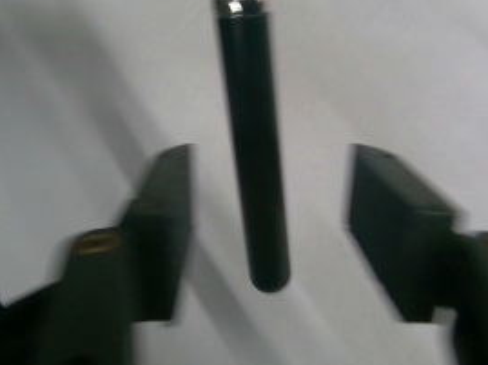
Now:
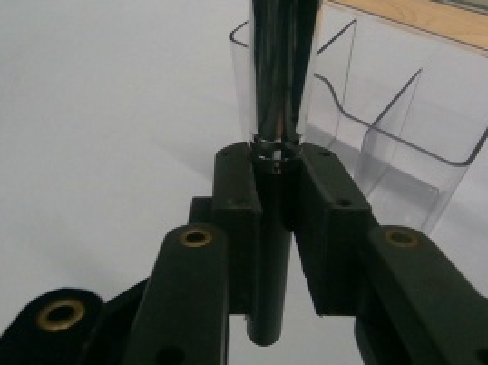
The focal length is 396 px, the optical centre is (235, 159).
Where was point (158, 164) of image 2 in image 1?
[474, 60]
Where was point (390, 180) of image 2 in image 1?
out of view
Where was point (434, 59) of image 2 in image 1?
out of view
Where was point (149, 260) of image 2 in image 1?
[475, 188]
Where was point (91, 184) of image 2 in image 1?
[382, 60]
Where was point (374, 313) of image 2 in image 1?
on the gripper
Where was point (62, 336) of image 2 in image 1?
on the gripper
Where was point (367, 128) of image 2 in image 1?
out of view
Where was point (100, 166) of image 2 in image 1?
[391, 38]
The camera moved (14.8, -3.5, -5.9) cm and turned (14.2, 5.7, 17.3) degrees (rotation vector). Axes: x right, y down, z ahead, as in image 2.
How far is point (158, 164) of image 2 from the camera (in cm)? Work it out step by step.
In image 1: (474, 60)
Lens distortion: small
With the camera's turn undone = (474, 60) rotated by (-14.2, -5.7, -17.3) degrees = (392, 107)
Shift in x = 392 - 158 = 234 px
Pixels from centre = 392 - 235 = 157 px
Depth = (focal length * move right - pixels from centre * move ahead) / shift = (396 * 14.8 - 157 * (-5.9)) / 234 = (5860.8 - (-926.3)) / 234 = 6787.1 / 234 = 29.0 cm
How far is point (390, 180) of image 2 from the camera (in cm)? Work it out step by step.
In image 1: out of view, so can't triangulate
Estimated depth ~ 19.0 cm
